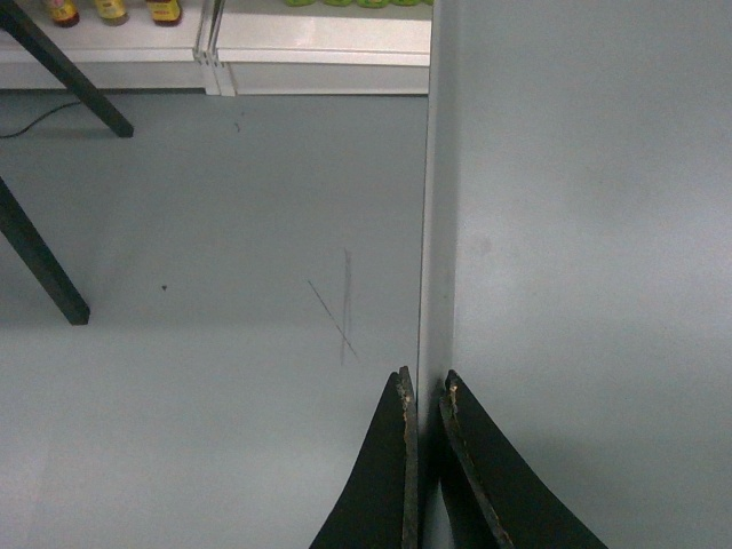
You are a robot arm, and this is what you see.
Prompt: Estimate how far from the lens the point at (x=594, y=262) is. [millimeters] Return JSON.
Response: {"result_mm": 114}

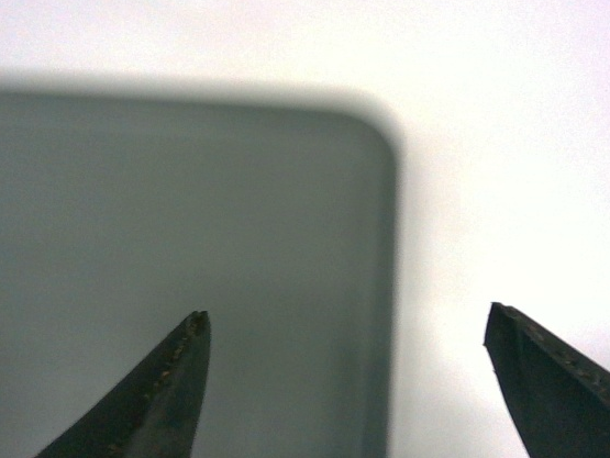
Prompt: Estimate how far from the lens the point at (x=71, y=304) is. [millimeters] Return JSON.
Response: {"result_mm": 200}

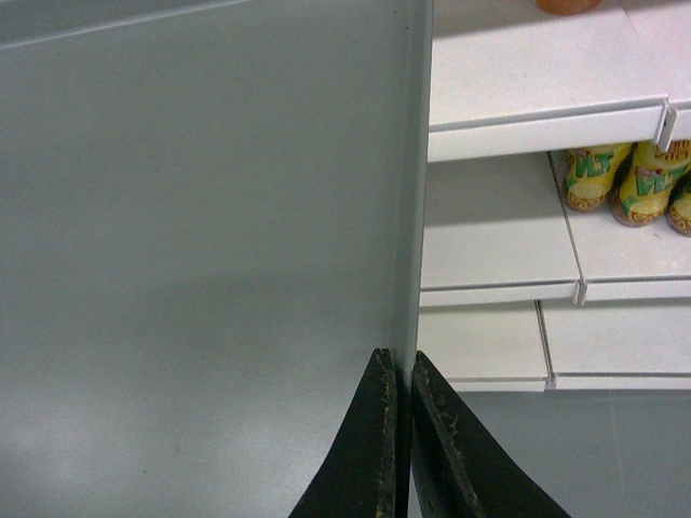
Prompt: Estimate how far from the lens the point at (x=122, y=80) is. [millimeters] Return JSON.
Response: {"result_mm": 173}

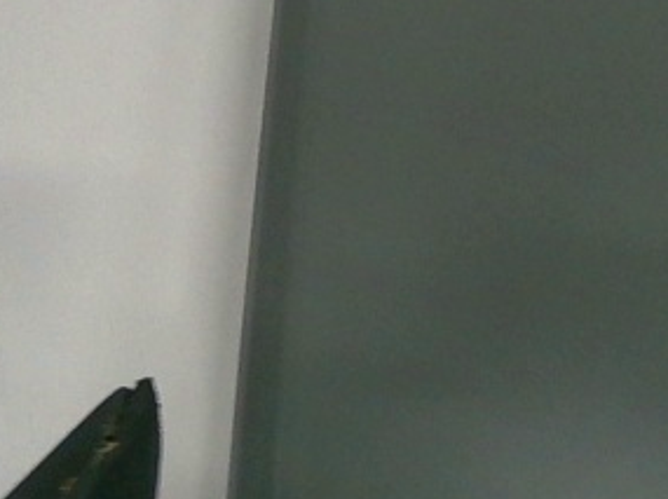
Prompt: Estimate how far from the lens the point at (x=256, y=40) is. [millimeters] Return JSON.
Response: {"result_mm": 215}

